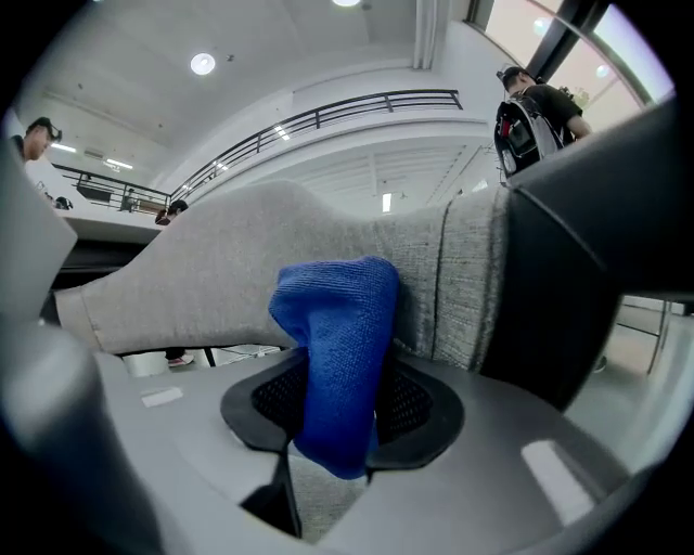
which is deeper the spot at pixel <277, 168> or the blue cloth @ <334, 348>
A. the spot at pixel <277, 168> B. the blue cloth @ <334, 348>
A.
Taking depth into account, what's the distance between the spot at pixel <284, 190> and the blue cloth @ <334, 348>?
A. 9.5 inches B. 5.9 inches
A.
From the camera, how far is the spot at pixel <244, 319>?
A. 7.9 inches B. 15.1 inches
A.
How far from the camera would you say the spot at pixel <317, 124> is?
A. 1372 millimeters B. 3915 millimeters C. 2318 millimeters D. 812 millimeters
C.
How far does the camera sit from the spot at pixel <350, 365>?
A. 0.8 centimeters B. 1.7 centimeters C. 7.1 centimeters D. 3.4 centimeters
C.
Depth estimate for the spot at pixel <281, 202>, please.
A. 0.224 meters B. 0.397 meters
A.
